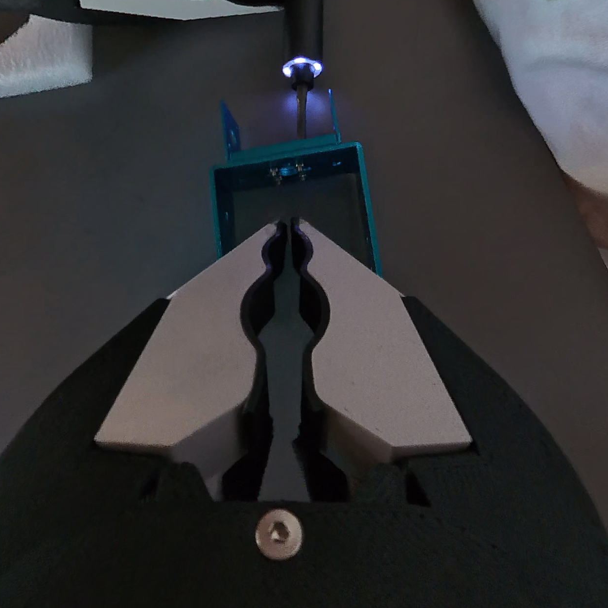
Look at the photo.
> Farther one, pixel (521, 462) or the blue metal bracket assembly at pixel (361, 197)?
The blue metal bracket assembly at pixel (361, 197)
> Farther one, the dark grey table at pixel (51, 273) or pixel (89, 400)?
The dark grey table at pixel (51, 273)
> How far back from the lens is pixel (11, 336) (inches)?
About 6.4 inches
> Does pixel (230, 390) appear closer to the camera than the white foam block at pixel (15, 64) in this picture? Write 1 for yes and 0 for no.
1
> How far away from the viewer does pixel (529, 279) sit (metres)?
About 0.156 metres
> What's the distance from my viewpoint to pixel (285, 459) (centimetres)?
About 15.6 centimetres
